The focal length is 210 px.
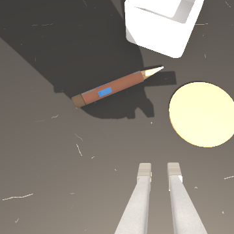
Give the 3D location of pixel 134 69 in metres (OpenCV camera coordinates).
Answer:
(0.026, -0.066, 0.301)

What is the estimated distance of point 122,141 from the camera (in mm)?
261

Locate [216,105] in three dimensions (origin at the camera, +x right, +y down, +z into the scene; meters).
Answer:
(0.134, -0.016, 0.265)

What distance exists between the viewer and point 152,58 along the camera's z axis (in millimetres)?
307

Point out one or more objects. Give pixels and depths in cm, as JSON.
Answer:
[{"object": "bin", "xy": [168, 0], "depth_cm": 34.8}, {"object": "coaster", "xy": [203, 114], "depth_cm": 26.1}, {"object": "marker", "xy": [112, 87], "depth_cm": 27.6}]

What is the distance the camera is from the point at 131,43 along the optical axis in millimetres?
320

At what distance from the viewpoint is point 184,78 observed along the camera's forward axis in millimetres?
289

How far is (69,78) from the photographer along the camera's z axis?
0.993 feet

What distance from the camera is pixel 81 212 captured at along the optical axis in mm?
234

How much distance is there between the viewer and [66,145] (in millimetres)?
265

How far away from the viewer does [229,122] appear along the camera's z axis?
25.4cm
